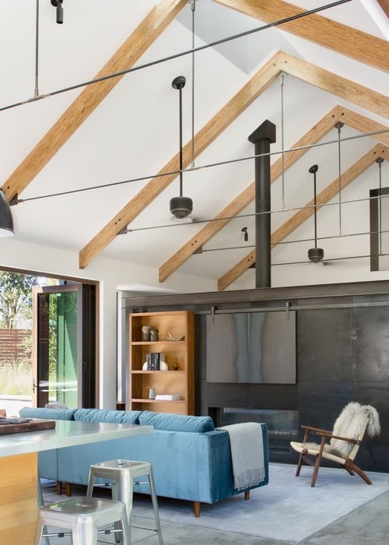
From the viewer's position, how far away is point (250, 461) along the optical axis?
5496 mm

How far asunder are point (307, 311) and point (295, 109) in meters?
3.12

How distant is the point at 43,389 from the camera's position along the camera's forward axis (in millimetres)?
9984

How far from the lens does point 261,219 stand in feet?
30.7

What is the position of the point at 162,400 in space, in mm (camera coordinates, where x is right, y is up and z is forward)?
(-450, -1784, 8922)

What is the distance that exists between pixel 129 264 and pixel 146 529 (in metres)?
6.48

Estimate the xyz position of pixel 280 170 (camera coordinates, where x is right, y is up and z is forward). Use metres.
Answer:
(1.36, 1.62, 10.12)

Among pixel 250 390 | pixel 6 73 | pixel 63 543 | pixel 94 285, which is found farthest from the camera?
pixel 94 285

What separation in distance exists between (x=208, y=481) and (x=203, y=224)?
20.2ft

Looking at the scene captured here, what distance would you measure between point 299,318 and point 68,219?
11.1 feet

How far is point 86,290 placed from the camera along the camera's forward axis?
1000 centimetres

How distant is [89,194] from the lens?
852 centimetres

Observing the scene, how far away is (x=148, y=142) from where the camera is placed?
822 centimetres

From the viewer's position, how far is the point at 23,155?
7.32 m

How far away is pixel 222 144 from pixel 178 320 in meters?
2.60

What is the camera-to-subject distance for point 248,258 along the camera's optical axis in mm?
12297

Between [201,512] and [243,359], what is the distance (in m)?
3.26

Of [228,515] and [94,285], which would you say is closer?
[228,515]

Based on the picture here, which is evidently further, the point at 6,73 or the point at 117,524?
the point at 6,73

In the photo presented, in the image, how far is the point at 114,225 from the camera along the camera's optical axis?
30.4ft

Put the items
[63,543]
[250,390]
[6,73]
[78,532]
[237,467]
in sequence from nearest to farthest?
1. [78,532]
2. [63,543]
3. [237,467]
4. [6,73]
5. [250,390]

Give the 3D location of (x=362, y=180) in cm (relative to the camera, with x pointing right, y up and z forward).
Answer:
(301, 166, 1149)
